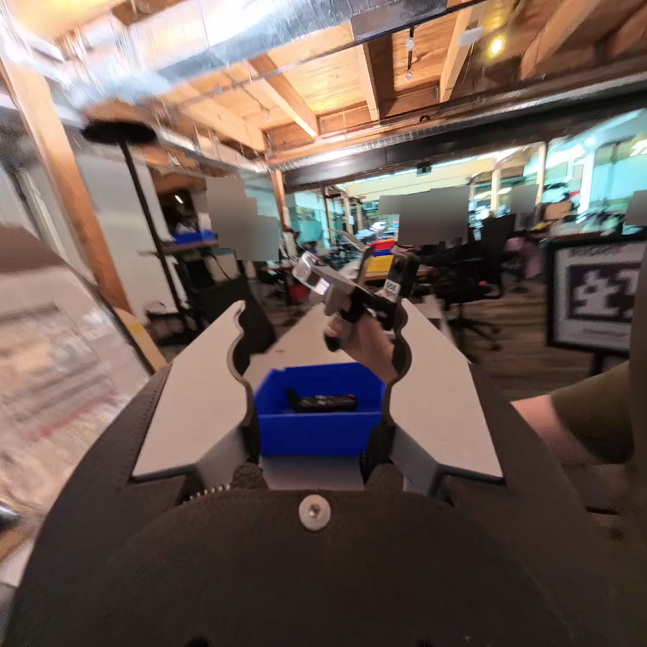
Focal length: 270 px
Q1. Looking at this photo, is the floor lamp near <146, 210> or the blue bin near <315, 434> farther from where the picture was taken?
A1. the floor lamp

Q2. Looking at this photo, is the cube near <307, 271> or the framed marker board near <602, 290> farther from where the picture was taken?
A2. the framed marker board

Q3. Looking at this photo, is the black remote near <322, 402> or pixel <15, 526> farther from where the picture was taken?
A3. the black remote near <322, 402>

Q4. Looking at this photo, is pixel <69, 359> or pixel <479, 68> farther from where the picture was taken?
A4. pixel <479, 68>

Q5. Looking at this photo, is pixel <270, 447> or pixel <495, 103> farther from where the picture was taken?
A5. pixel <495, 103>

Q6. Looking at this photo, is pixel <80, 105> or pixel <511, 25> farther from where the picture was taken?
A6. pixel <511, 25>

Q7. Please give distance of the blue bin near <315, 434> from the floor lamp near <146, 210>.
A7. 2024 mm

